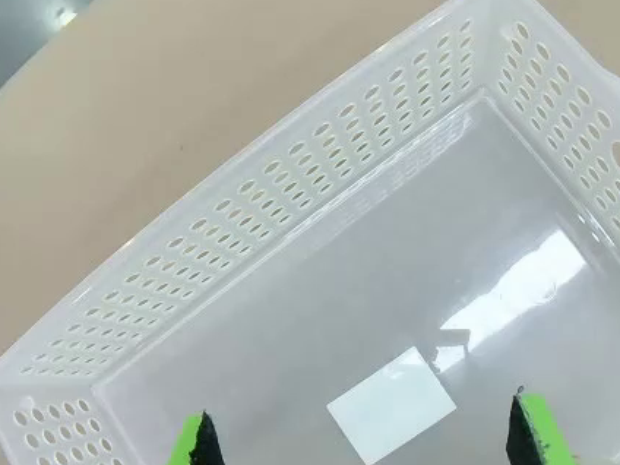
please estimate depth for the label at 388,408
(Unit: cm)
Answer: 23.7
How far is the label at 388,408 located from the basket at 316,174, in cm?
Answer: 11.1
Width of the label at 388,408 please. (Unit: cm)
Answer: 3.5
What's your best estimate of how long the label at 388,408 is, in cm?
Answer: 5.0
how far away is the basket at 316,174 from the camera in this shot
(Unit: cm)
Answer: 22.7
